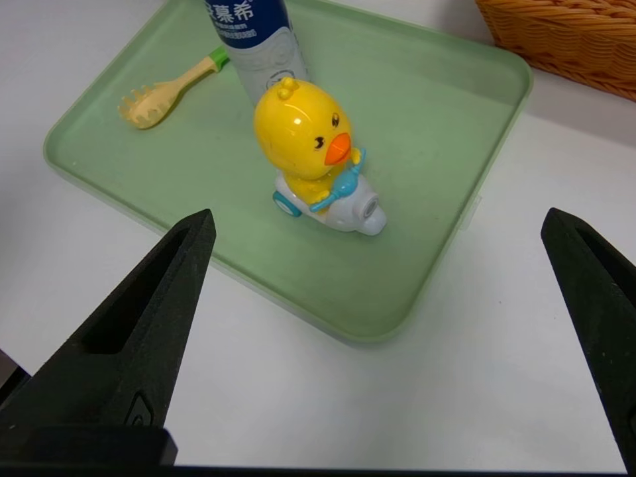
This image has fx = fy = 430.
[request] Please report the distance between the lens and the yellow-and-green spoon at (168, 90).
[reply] Roughly 40.5cm from the viewpoint.
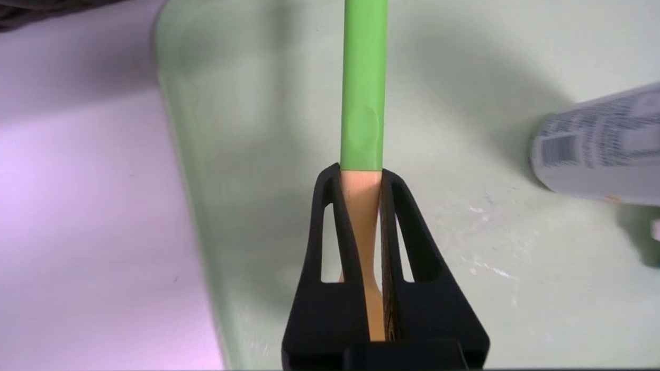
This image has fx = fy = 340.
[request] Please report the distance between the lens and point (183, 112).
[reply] Roughly 18.4cm from the viewpoint.
